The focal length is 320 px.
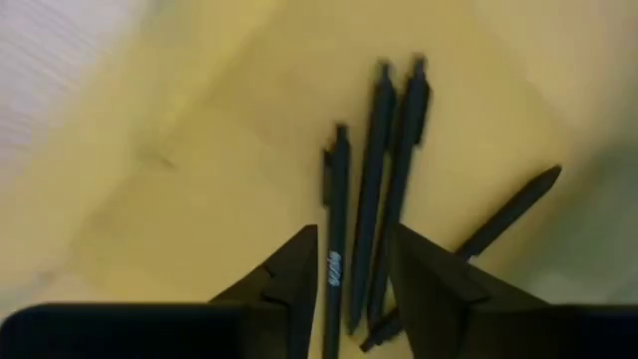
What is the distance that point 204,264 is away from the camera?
0.561ft

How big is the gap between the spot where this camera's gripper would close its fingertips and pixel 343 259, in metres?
0.066

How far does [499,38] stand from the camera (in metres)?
0.154

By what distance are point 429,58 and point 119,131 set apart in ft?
0.503

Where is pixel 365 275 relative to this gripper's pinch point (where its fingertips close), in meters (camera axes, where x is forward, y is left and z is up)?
(0.060, -0.013, -0.031)

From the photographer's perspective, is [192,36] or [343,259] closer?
[192,36]

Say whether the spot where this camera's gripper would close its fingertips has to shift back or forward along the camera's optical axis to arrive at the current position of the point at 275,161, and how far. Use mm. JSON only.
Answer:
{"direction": "forward", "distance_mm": 52}

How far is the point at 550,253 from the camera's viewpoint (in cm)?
17.4

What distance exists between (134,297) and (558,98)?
0.245 metres

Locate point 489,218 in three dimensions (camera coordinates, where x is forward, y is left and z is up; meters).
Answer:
(0.178, -0.093, -0.021)

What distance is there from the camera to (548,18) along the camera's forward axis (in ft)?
0.507

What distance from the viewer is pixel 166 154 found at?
15.7 cm

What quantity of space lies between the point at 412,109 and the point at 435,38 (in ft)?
0.120

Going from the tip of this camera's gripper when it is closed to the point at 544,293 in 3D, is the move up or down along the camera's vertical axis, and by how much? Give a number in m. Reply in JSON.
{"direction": "down", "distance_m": 0.041}

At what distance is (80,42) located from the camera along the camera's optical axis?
14.3 centimetres

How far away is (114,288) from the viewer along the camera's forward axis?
17.0 centimetres

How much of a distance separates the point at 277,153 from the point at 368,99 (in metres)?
0.052

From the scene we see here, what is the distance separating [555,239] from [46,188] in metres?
0.265

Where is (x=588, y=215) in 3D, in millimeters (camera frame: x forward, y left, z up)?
(170, -143, -18)

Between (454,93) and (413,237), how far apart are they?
99 mm

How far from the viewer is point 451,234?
178 millimetres

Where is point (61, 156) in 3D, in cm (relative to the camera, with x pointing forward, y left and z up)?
(15.4, 12.5, 1.2)

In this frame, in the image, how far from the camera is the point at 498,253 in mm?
180

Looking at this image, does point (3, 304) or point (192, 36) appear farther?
point (3, 304)
